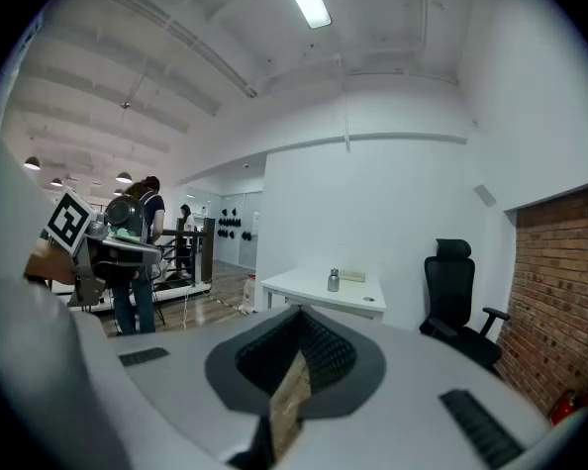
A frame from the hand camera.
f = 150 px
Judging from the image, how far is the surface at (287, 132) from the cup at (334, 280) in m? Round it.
1.8
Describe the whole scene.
This is a wide-angle view of a bright indoor space with white walls, a beamed ceiling and a brick section on the right. A white table with a small bottle-like container on it stands against the wall, with a black office chair to its right. On the left, people stand near some equipment, and a black-and-white square marker is visible in front of them.
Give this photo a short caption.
Wide-angle view of a white-walled workspace
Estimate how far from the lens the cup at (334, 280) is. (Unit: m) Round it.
0.9
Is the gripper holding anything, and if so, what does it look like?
Nothing clearly held
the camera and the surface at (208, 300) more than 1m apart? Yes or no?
Yes
